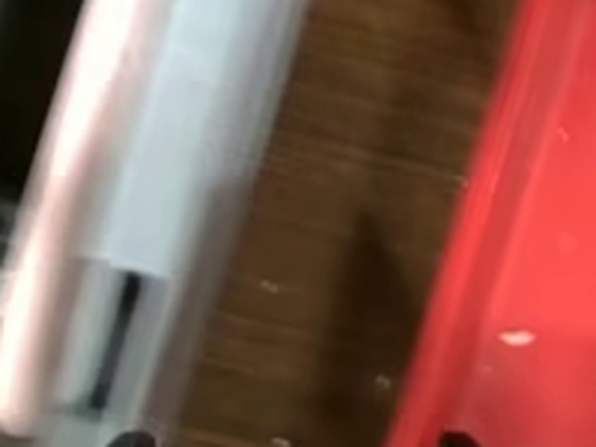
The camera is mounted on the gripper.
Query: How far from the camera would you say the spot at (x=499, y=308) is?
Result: ~7.9 inches
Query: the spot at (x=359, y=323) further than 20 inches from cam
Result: No
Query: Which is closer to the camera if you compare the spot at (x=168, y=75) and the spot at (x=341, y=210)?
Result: The spot at (x=168, y=75)
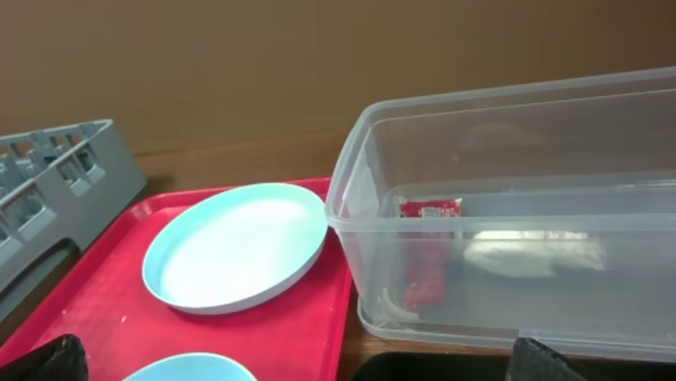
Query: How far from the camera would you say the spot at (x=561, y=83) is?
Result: ~14.3 inches
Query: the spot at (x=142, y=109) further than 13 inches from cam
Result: Yes
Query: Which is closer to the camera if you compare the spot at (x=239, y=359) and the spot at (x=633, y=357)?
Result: The spot at (x=633, y=357)
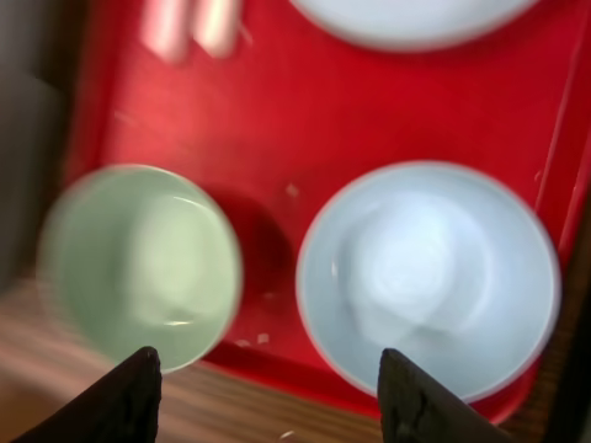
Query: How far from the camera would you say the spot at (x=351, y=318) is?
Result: ~9.3 inches
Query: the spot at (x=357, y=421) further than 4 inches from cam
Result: Yes
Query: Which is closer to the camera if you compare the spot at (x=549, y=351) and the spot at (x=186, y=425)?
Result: The spot at (x=549, y=351)
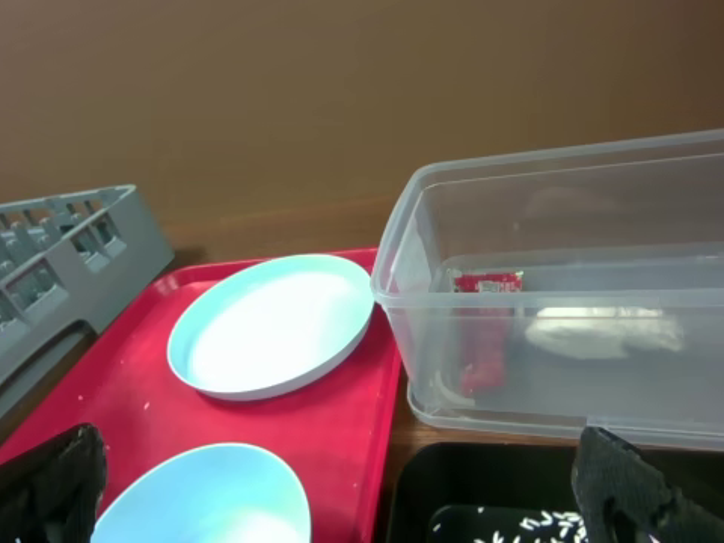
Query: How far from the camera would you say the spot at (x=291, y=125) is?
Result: ~23.6 inches
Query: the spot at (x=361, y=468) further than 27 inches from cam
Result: No
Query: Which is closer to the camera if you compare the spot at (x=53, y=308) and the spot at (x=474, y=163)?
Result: The spot at (x=474, y=163)
